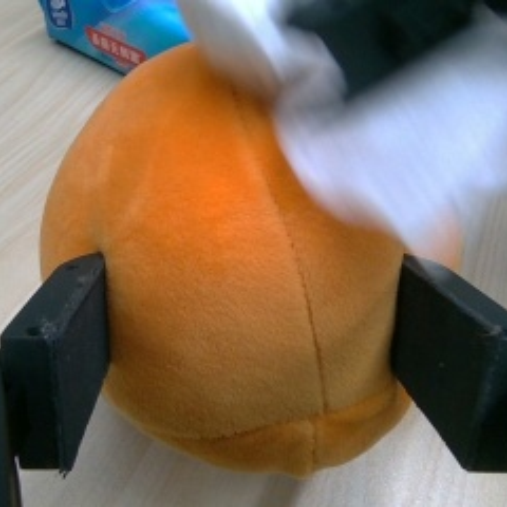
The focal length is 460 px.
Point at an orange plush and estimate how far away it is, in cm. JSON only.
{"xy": [252, 284], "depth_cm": 7.9}
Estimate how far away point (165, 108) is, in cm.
8.9
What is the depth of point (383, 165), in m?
0.087
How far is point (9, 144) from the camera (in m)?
0.275
